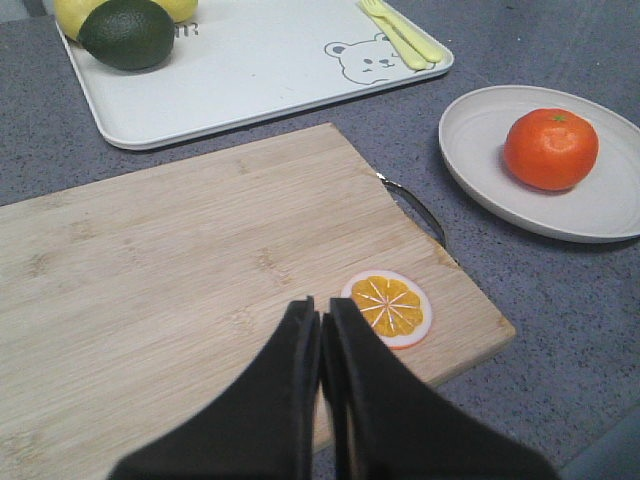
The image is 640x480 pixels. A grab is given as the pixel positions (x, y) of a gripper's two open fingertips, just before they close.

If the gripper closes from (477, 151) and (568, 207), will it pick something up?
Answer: No

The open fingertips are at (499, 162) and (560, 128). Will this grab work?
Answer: Yes

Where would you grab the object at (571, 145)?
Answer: [[496, 133], [602, 176]]

